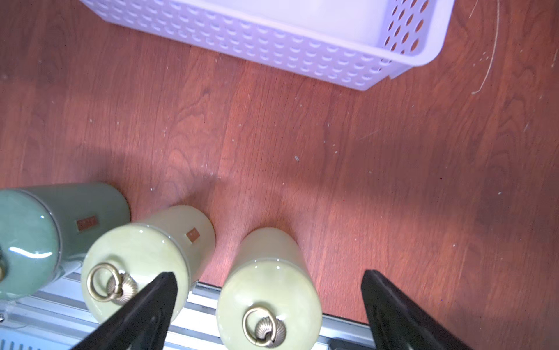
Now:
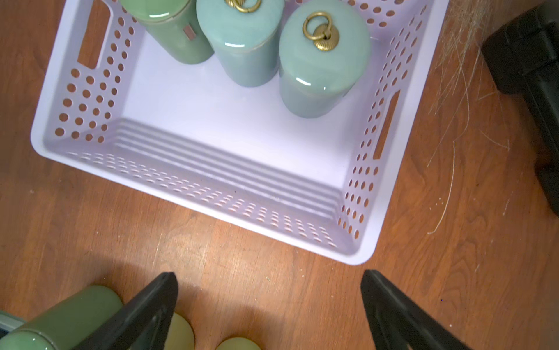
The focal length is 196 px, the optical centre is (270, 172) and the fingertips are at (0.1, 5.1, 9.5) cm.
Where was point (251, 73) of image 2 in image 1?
out of view
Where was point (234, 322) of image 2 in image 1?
[260, 211]
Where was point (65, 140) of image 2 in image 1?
out of view
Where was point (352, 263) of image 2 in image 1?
[417, 63]
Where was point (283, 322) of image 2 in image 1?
[316, 206]
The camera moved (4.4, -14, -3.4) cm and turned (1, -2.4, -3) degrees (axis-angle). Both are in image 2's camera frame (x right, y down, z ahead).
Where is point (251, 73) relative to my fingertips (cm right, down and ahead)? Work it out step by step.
Match in image 1: out of view, so can't triangulate
Depth by eye: about 22.0 cm
Right of the camera: about -2.1 cm
Down from the camera: about -10.3 cm
From the fingertips = (right, down, depth) - fingertips = (-2.1, -10.3, 22.0) - (0.1, 5.1, 9.5) = (-2.2, -15.4, 12.5) cm
If I closed now, would that point be between the fingertips? no
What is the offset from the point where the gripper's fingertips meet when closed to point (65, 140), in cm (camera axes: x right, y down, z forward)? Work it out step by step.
Match in image 1: out of view, so can't triangulate
Depth by eye: about 20.6 cm
Right of the camera: about -21.6 cm
Down from the camera: about -3.1 cm
From the fingertips = (right, down, depth) - fingertips = (-21.6, -3.1, 20.6) - (0.1, 5.1, 9.5) = (-21.7, -8.2, 11.1) cm
If I closed now, would that point be between the fingertips? no
